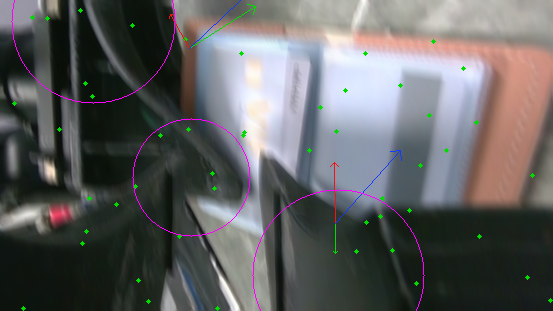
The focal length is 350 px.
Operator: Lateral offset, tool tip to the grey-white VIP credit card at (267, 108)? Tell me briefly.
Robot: 19 millimetres to the right.
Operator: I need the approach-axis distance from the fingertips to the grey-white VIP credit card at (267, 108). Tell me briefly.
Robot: Approx. 22 millimetres.
